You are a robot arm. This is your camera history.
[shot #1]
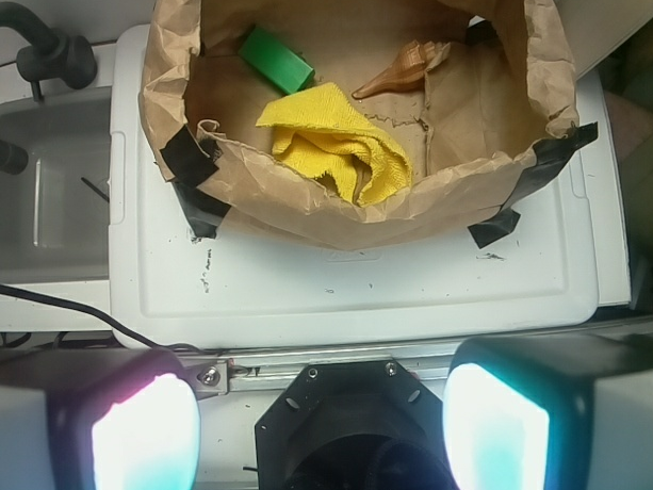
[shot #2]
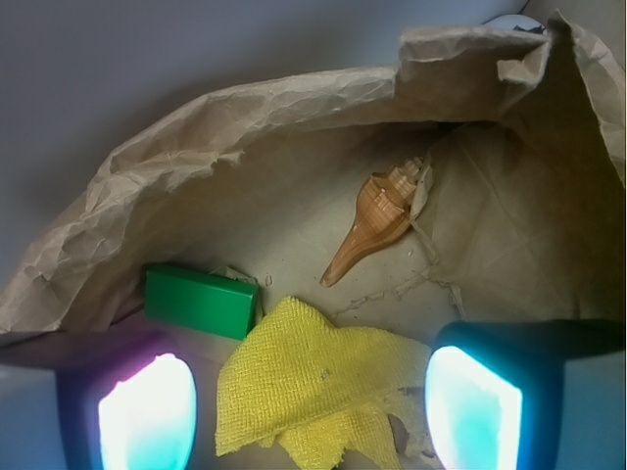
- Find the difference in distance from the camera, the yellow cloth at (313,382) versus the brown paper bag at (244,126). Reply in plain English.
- The gap is 1.9 in.
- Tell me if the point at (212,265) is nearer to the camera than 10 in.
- Yes
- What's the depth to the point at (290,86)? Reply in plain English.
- Roughly 4.1 in.
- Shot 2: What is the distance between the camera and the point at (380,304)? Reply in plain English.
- Its depth is about 7.4 in.
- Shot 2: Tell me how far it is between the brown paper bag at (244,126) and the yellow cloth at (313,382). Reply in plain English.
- 4.8 in
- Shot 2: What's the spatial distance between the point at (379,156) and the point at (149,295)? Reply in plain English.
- Approximately 6.0 in.
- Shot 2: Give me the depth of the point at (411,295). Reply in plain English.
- 7.3 in, roughly.
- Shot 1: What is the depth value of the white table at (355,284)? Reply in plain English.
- 11.5 in or so.
